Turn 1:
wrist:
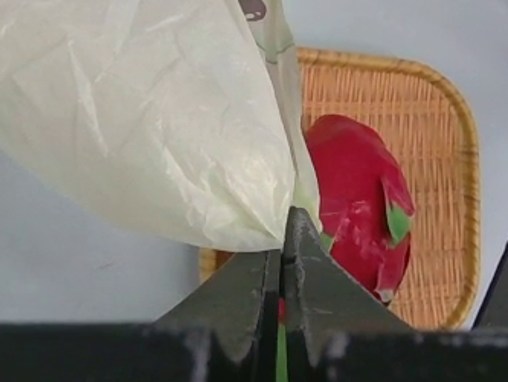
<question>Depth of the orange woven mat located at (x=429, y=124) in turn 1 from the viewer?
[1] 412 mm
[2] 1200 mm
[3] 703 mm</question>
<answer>[1] 412 mm</answer>
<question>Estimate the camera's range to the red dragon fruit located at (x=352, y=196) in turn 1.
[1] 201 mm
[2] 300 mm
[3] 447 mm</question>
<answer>[2] 300 mm</answer>
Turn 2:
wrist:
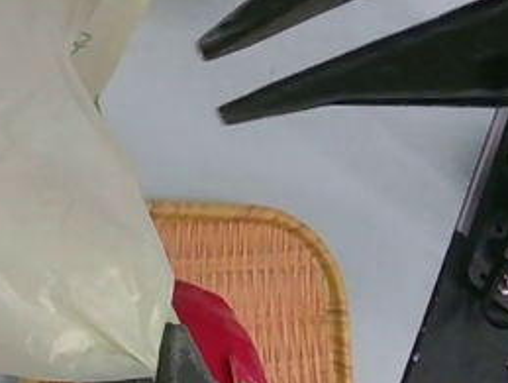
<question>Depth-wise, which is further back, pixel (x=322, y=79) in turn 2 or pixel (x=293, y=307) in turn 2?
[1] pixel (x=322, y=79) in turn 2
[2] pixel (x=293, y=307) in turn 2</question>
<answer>[2] pixel (x=293, y=307) in turn 2</answer>
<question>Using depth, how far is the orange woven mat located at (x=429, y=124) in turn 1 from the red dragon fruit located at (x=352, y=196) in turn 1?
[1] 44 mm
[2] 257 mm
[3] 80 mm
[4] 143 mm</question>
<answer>[4] 143 mm</answer>
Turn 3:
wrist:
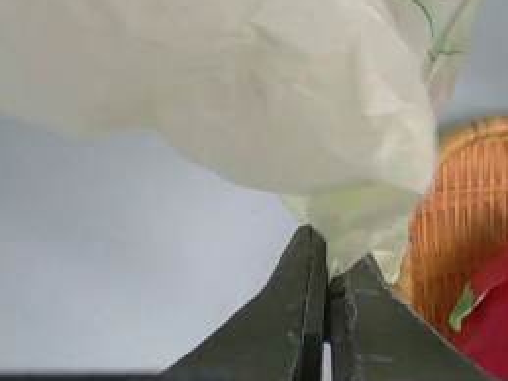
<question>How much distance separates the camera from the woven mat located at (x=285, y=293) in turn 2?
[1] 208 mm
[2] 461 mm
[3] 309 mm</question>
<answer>[2] 461 mm</answer>
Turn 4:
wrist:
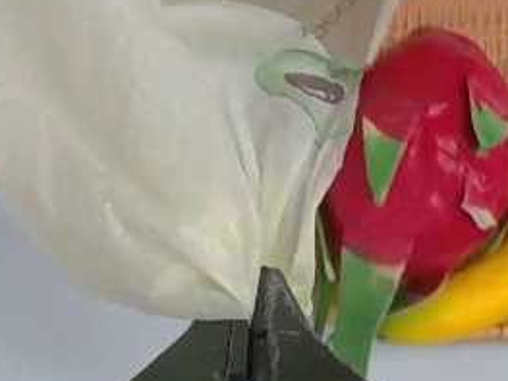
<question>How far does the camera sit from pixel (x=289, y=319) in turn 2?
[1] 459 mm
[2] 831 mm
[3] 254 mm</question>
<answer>[1] 459 mm</answer>
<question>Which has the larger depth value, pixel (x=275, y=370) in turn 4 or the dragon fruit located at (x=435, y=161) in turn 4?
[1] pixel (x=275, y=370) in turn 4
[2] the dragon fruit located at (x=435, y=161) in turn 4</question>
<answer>[2] the dragon fruit located at (x=435, y=161) in turn 4</answer>
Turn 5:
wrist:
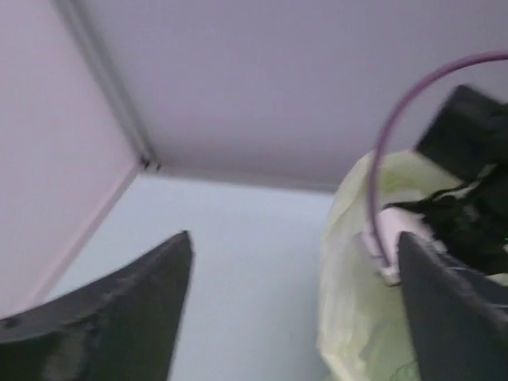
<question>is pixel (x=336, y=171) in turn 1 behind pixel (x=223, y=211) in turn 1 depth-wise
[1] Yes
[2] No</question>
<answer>[1] Yes</answer>
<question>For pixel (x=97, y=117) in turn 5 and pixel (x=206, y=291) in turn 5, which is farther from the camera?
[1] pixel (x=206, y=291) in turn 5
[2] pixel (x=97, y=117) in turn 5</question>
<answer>[2] pixel (x=97, y=117) in turn 5</answer>
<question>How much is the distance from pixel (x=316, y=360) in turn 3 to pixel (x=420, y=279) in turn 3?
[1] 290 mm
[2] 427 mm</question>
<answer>[1] 290 mm</answer>
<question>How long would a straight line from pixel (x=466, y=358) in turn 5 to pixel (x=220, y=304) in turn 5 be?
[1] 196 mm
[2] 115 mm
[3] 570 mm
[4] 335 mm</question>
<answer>[3] 570 mm</answer>
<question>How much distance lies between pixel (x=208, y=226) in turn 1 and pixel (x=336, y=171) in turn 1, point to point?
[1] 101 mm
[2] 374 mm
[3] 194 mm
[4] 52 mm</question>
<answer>[3] 194 mm</answer>
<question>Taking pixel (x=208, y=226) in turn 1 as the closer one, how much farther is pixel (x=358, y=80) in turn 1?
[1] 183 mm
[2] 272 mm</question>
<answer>[2] 272 mm</answer>
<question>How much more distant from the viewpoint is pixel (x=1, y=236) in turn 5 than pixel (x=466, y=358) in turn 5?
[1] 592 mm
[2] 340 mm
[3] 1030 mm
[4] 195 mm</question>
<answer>[1] 592 mm</answer>
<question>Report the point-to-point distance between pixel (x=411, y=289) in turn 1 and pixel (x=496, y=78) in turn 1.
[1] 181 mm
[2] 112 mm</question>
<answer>[1] 181 mm</answer>
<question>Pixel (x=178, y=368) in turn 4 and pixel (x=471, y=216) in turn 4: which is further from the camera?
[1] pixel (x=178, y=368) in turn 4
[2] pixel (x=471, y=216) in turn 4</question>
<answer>[2] pixel (x=471, y=216) in turn 4</answer>
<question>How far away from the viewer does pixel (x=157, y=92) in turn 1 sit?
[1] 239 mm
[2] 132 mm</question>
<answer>[2] 132 mm</answer>
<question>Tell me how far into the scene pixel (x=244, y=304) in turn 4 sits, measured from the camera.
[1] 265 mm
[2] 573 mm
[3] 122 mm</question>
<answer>[3] 122 mm</answer>
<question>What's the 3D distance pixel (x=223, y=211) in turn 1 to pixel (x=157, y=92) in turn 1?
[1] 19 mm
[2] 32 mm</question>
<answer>[2] 32 mm</answer>
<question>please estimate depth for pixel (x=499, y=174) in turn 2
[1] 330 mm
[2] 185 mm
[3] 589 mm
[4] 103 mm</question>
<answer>[3] 589 mm</answer>
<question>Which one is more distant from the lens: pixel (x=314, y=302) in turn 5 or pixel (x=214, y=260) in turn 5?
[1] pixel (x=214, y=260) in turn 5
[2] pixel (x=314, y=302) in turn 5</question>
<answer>[1] pixel (x=214, y=260) in turn 5</answer>
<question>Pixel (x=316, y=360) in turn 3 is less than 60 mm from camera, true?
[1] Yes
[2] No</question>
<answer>[2] No</answer>
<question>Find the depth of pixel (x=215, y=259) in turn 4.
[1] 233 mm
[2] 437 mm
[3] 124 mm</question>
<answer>[3] 124 mm</answer>
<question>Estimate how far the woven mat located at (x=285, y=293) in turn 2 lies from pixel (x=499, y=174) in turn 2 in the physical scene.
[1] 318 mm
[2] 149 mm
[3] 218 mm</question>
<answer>[3] 218 mm</answer>
